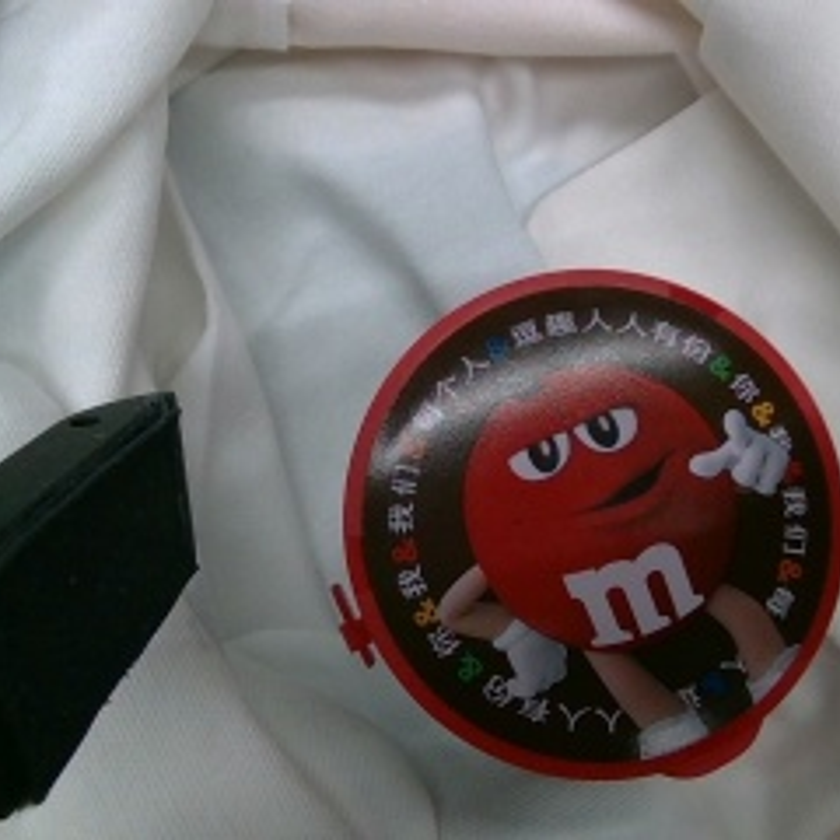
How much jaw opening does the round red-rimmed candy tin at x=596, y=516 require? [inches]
2.5 inches

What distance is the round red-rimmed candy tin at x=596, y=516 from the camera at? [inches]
3.7 inches

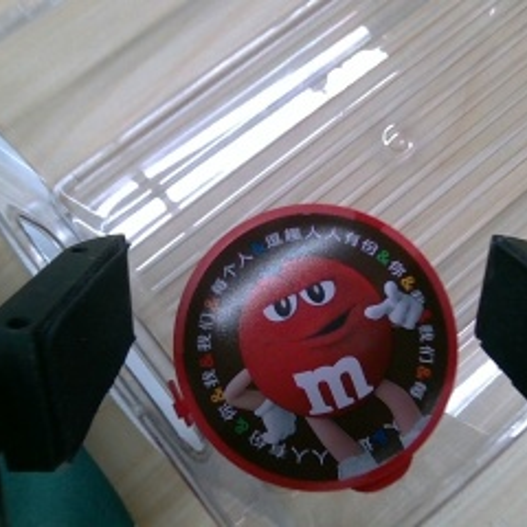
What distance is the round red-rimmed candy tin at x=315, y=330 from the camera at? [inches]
3.6 inches

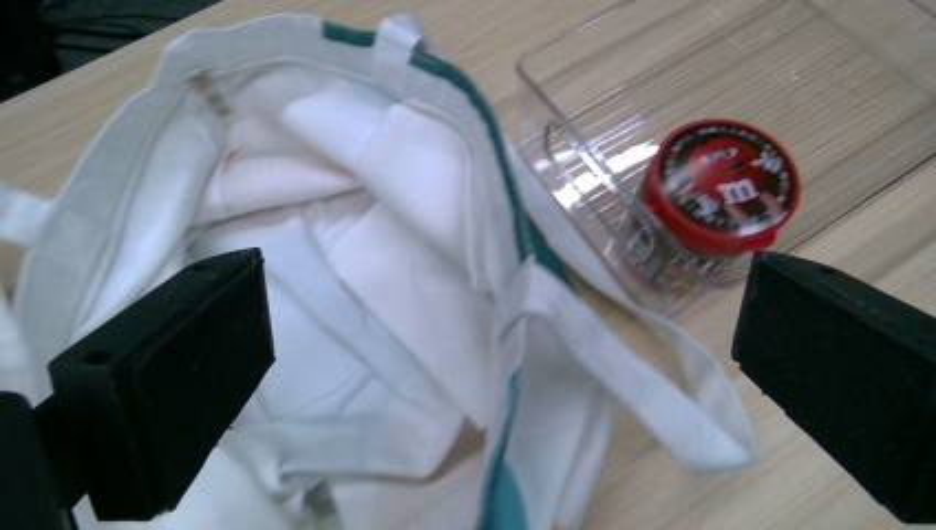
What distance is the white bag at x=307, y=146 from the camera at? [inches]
11.8 inches

